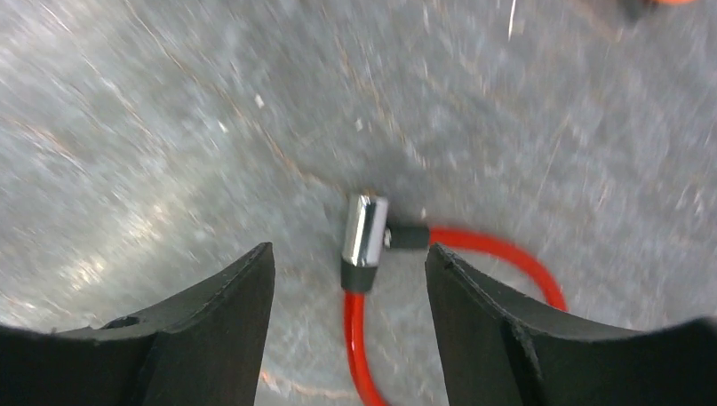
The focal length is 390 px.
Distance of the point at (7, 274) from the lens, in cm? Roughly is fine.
~19 cm

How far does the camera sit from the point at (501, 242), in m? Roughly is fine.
~0.27 m

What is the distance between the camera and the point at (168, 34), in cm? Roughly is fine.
~19 cm

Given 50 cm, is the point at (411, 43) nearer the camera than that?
yes

